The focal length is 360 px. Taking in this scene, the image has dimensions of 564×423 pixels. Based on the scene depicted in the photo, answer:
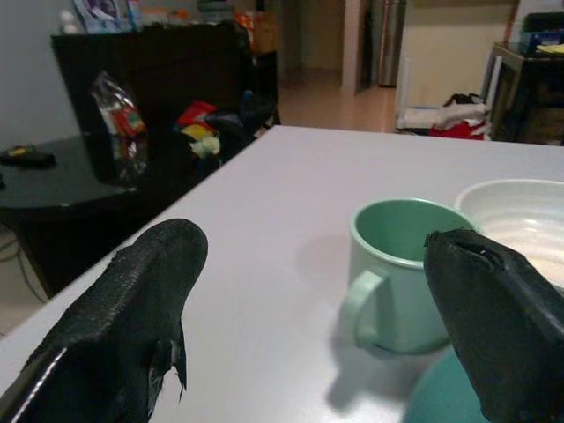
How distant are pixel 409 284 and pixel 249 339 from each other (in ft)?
0.409

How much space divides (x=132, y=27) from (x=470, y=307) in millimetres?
1778

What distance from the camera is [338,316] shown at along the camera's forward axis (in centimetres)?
27.7

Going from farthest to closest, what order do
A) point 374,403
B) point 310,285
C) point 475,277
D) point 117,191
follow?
point 117,191, point 310,285, point 374,403, point 475,277

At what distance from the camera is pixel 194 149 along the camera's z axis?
1146 mm

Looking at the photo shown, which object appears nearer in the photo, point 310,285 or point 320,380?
point 320,380

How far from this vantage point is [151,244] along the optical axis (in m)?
0.078

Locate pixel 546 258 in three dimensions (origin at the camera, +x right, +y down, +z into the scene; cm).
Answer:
(22.4, 4.1, 30.5)

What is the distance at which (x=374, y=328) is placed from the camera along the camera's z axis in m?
0.238

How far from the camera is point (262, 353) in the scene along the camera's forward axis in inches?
10.00

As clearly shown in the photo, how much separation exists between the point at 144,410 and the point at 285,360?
0.195 meters

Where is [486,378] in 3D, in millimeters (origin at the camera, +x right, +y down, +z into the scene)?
(42, 35, 74)

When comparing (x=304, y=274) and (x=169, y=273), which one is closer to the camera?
(x=169, y=273)

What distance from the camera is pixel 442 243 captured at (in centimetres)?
9.1

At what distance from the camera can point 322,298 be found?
0.294 metres

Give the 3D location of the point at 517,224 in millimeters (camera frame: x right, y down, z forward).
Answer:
(209, 12, 321)

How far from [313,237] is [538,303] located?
309 millimetres

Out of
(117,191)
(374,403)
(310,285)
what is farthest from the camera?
(117,191)

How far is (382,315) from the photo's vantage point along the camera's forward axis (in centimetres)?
23.1

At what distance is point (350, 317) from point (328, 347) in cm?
5.6

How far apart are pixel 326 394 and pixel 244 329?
0.079 m

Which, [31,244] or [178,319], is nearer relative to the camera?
[178,319]

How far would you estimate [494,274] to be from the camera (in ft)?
0.231
